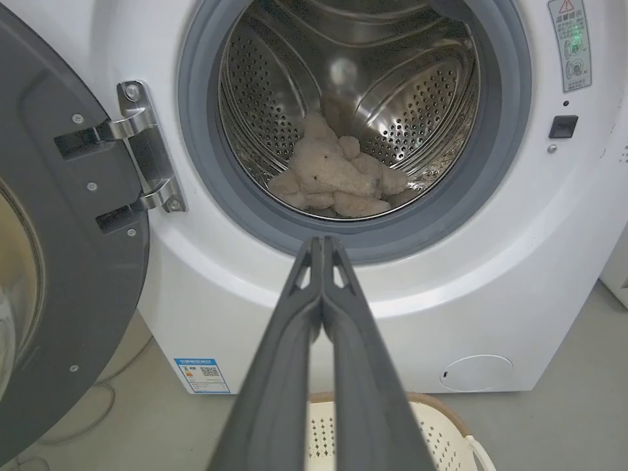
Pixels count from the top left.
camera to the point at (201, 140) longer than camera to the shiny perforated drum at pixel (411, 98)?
No.
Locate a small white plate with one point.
Not in view.
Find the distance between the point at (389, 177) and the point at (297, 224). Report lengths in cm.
~30.0 cm.
